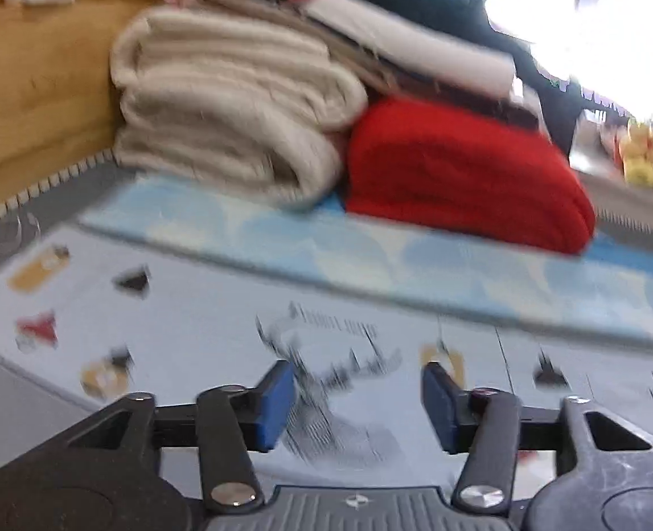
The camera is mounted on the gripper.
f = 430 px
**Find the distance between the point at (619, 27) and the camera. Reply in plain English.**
It's roughly 1.536 meters from the lens.

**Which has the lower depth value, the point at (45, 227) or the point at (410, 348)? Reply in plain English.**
Going with the point at (410, 348).

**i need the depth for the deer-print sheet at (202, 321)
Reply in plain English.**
The depth is 0.549 meters.

